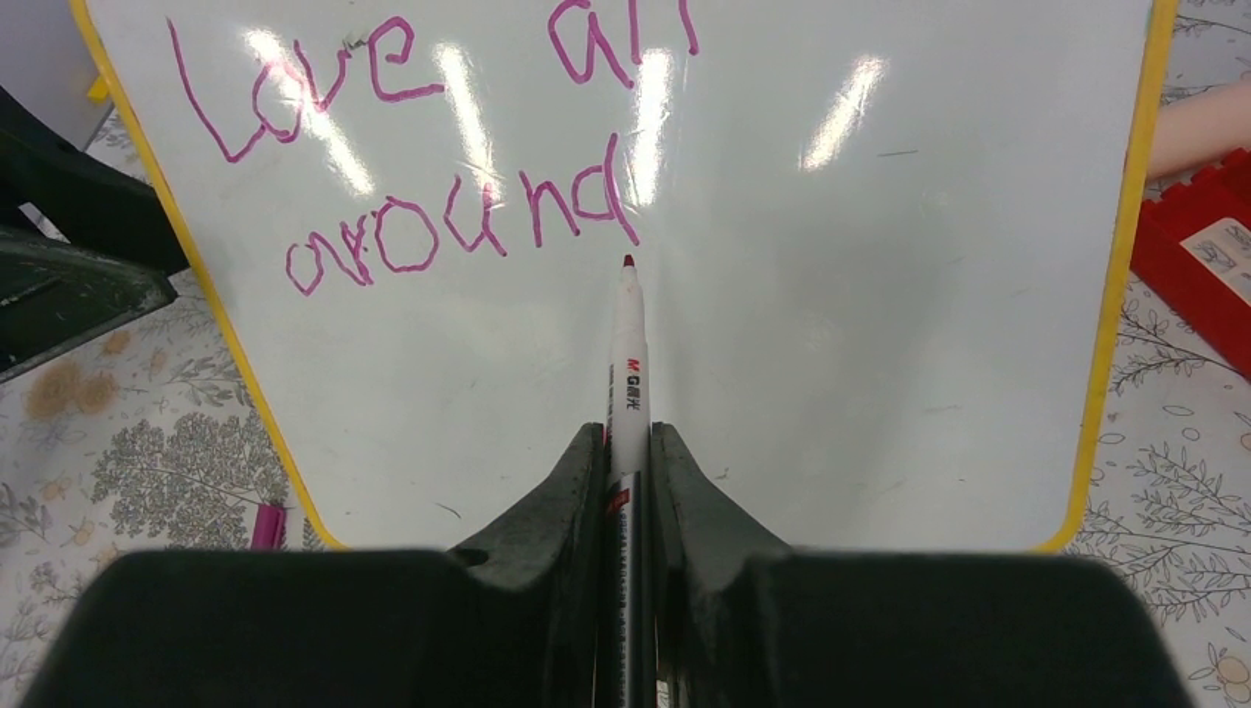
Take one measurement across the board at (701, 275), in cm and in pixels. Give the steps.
True size ≈ 35.2 cm
Edge pixels: (199, 275), (1124, 275)
Apparent size = 1124 − 199 = 925 px
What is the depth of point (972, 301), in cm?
21.8
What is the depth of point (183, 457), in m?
0.404
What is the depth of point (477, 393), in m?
0.270
